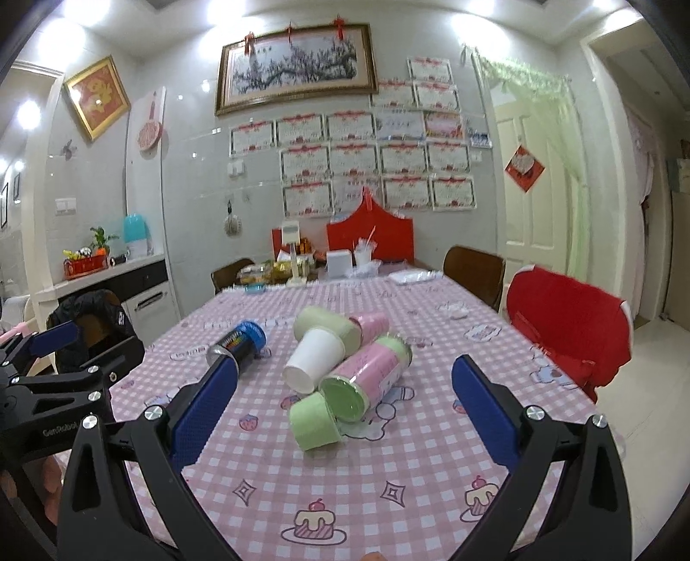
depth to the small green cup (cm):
24
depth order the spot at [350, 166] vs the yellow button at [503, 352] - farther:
No yellow button in view
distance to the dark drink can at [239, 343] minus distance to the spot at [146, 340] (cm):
-77
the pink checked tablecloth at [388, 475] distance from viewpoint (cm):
21
